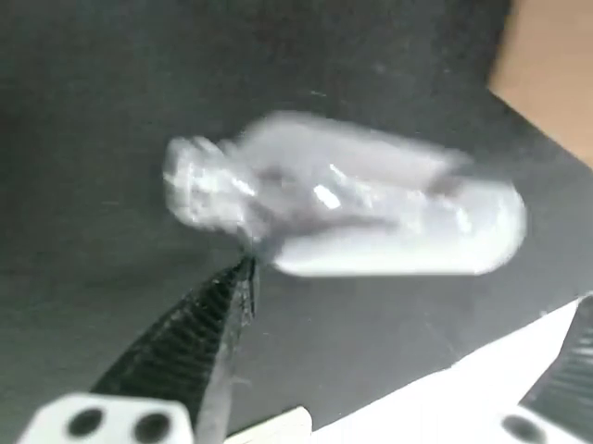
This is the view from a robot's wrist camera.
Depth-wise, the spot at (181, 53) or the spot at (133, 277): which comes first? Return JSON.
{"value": "spot at (181, 53)"}

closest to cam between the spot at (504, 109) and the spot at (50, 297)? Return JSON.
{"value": "spot at (50, 297)"}

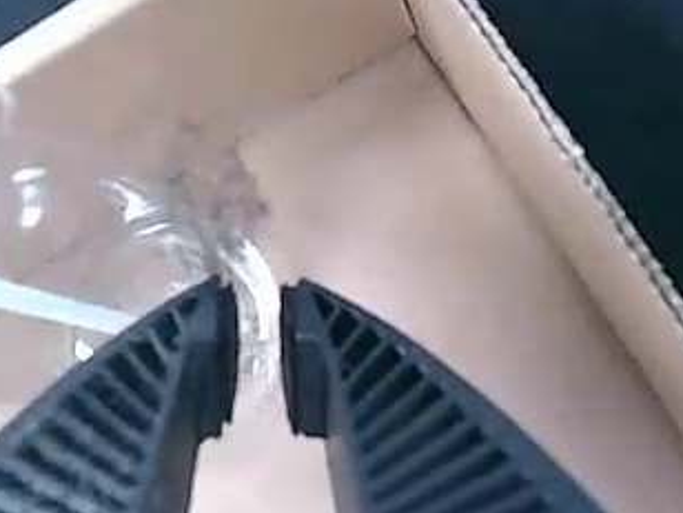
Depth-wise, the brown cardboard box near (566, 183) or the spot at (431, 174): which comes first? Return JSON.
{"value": "brown cardboard box near (566, 183)"}

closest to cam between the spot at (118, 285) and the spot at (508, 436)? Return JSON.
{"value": "spot at (508, 436)"}

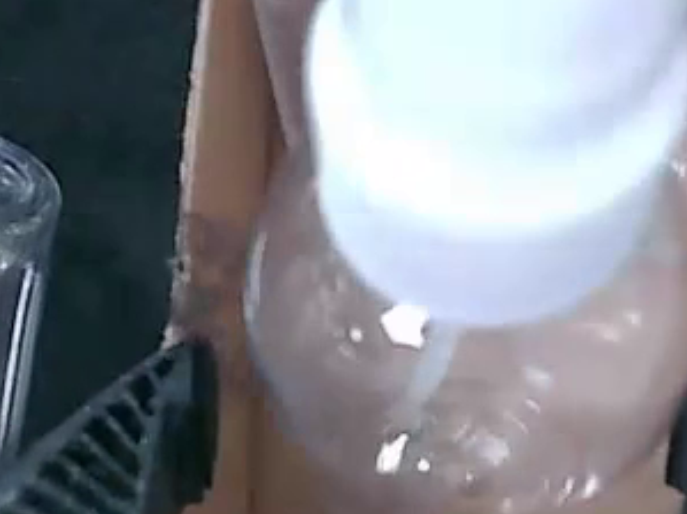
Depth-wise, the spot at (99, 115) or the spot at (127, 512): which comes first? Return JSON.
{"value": "spot at (127, 512)"}

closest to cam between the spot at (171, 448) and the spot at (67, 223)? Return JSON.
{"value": "spot at (171, 448)"}

